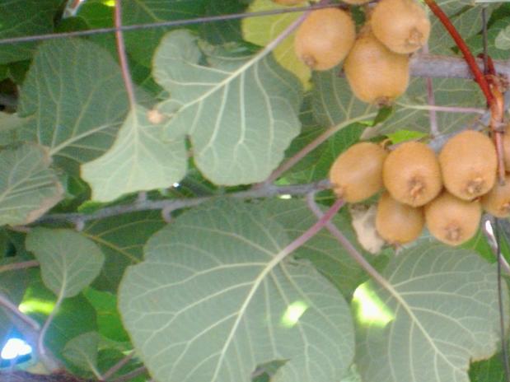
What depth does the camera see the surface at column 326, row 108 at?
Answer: About 42.9 inches.
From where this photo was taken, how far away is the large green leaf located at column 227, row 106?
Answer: Close to 38.4 inches.
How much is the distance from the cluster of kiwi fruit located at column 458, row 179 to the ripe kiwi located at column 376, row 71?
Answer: I get 4.0 inches.
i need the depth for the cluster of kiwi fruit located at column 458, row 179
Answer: Around 35.2 inches.
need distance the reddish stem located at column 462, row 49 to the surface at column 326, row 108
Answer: Best guess: 7.0 inches.
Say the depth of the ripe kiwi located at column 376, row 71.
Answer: Its depth is about 35.8 inches.
